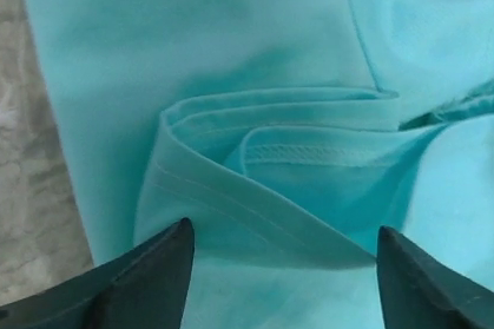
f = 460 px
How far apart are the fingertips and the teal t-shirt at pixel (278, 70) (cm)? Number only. 6.1
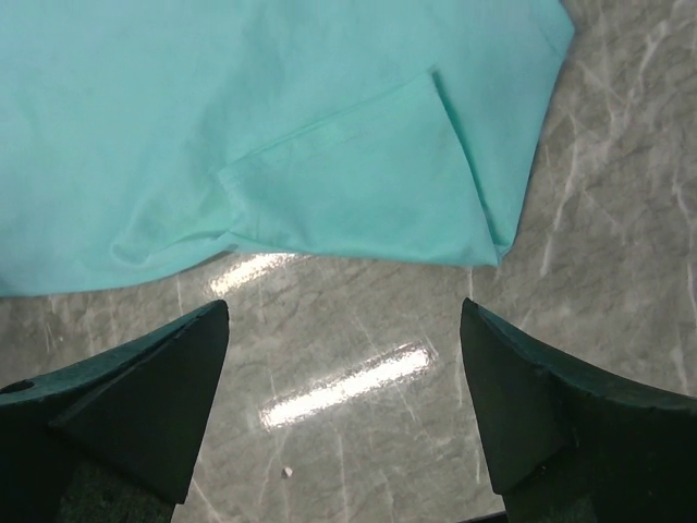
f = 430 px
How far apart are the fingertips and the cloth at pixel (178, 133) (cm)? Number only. 25.3
